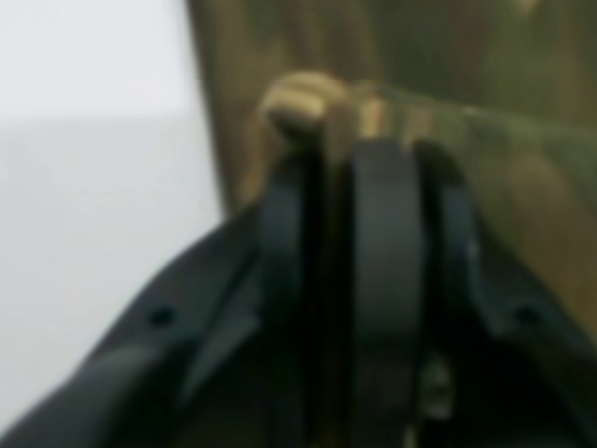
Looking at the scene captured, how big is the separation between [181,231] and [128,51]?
0.107 feet

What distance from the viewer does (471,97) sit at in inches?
4.98

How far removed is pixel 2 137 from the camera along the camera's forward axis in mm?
146

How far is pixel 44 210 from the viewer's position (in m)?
0.144

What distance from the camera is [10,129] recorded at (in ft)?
0.476

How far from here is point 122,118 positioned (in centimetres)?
14.1

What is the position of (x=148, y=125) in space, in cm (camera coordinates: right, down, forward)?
(-2.6, -1.7, 14.0)

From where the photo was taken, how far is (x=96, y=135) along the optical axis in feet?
0.467

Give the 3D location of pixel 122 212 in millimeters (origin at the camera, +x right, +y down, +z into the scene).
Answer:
(-31, -2, 142)

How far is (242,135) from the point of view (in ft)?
0.442

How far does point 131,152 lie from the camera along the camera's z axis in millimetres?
141

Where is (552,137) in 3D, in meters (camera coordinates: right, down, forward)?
(0.041, -0.014, 0.124)

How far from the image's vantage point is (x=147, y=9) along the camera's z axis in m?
0.139
